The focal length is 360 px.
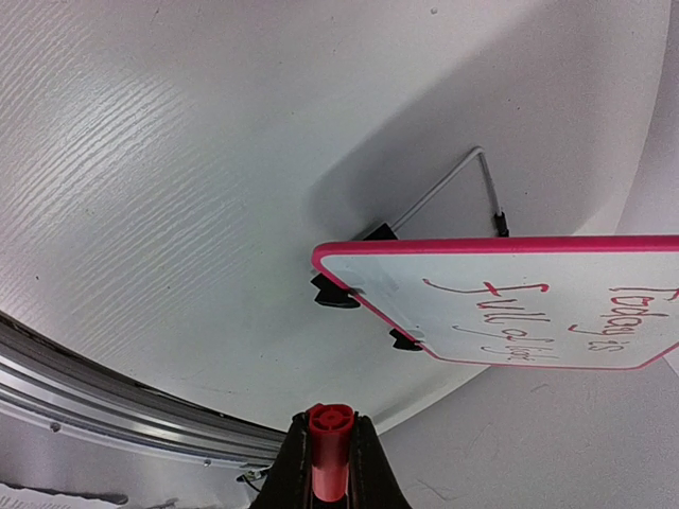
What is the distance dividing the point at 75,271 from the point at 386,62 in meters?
0.220

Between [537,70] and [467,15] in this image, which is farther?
[537,70]

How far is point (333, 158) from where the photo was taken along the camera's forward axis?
21.0 cm

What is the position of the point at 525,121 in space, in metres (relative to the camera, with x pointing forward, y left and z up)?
(0.256, -0.163, 0.106)

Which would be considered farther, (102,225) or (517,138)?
(517,138)

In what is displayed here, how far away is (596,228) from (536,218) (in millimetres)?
244

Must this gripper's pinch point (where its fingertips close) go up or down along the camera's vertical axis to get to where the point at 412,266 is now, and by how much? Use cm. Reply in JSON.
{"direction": "up", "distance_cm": 4.3}

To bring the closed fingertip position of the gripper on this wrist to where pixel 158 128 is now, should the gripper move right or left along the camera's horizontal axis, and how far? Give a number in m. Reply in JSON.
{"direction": "left", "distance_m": 0.082}

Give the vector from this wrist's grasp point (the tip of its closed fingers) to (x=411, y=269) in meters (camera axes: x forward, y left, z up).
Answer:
(0.100, -0.045, 0.041)

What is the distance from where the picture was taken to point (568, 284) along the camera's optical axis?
160mm

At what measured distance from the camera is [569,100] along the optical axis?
0.259 metres

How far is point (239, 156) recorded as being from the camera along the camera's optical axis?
0.185 meters

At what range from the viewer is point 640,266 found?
0.122 m

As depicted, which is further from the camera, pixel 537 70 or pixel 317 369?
pixel 317 369

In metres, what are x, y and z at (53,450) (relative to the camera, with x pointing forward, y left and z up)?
(0.287, 0.318, -0.232)

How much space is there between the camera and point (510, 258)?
0.495ft

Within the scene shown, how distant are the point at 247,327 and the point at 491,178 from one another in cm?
24.0

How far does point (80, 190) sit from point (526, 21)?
296 mm

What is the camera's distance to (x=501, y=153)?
269mm

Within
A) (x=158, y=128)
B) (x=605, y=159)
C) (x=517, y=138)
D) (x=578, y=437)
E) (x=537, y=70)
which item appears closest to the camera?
(x=158, y=128)

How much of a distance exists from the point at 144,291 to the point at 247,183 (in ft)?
0.332

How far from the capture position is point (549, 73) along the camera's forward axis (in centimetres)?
22.9

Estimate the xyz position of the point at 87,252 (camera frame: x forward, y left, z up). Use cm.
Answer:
(17.9, 14.1, -0.2)

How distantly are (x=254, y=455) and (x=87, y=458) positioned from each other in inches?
9.72

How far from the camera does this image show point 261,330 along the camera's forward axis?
0.966ft

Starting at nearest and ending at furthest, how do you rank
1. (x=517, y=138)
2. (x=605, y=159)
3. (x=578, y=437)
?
(x=517, y=138)
(x=605, y=159)
(x=578, y=437)

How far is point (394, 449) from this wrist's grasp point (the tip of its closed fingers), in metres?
0.773
